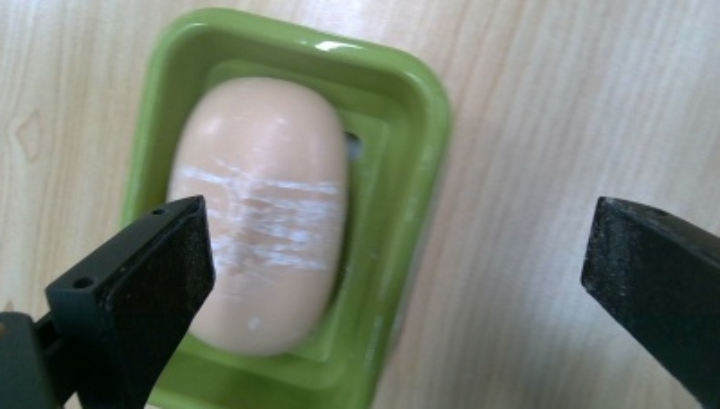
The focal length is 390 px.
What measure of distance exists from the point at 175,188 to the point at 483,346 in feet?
0.427

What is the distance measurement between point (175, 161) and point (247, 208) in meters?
0.034

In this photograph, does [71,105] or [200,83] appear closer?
[200,83]

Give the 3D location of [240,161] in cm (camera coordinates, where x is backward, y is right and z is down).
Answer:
(-12.2, -3.8, -1.4)

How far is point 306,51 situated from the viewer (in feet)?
0.384

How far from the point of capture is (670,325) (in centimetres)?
7.4

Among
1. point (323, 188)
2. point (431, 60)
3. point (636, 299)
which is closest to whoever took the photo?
point (636, 299)

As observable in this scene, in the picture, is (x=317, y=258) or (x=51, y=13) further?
(x=51, y=13)

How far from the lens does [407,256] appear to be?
0.131 m

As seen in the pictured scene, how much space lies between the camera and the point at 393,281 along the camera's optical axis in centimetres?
13.5

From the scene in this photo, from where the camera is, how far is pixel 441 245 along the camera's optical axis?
0.499ft

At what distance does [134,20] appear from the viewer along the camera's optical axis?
15.2 cm

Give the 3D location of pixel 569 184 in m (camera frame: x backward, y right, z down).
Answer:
(-0.146, 0.078, -0.007)

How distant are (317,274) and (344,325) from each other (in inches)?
1.69

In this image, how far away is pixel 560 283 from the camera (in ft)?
0.493

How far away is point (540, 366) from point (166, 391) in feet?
0.478

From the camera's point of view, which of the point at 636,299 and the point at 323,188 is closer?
the point at 636,299

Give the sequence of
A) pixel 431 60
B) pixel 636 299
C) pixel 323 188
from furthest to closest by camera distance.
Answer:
pixel 431 60
pixel 323 188
pixel 636 299

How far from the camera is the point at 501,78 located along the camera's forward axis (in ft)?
0.471

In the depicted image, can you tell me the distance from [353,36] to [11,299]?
0.188 metres

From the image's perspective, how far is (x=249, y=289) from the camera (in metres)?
0.127

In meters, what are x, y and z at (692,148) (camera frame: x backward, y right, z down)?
(-0.141, 0.120, -0.020)

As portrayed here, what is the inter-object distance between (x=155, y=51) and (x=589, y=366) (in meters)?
0.194
